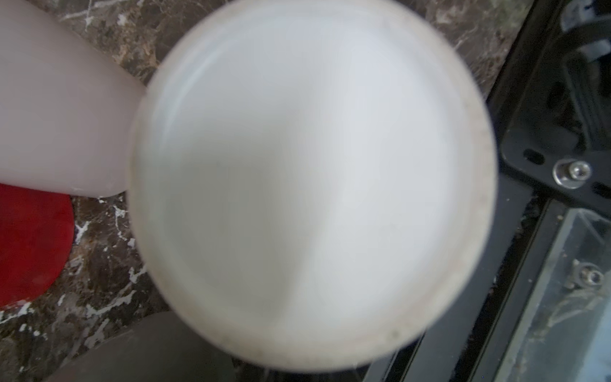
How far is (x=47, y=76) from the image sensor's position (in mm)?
91

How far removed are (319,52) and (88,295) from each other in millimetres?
190

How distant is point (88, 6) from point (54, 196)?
134 millimetres

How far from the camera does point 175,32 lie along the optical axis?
0.165 metres

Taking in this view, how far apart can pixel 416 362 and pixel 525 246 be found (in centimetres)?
8.5

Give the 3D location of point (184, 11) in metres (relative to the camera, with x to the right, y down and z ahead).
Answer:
(-0.086, -0.120, 0.166)

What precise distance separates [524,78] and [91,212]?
277mm

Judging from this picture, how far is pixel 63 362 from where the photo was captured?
14.3 centimetres

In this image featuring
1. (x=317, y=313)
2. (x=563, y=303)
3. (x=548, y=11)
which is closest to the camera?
(x=317, y=313)

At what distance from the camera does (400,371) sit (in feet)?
0.447

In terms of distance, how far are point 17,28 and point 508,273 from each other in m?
0.247

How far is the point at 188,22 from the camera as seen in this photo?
0.165 meters

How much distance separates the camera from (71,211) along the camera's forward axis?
151 mm

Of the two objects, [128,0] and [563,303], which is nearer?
[563,303]

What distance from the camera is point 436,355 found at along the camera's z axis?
0.136m

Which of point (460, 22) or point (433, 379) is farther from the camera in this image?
point (460, 22)

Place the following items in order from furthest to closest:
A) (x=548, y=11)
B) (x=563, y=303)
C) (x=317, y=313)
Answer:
1. (x=548, y=11)
2. (x=563, y=303)
3. (x=317, y=313)

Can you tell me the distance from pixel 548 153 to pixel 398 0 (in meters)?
0.122

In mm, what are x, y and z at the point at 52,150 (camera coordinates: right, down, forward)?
(-111, -17, 101)

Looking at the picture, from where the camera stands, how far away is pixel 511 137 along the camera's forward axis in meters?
0.136

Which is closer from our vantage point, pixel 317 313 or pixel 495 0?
pixel 317 313

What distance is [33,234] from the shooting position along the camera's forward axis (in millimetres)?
129

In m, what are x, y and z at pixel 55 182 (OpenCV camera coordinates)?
(-0.126, -0.004, 0.116)
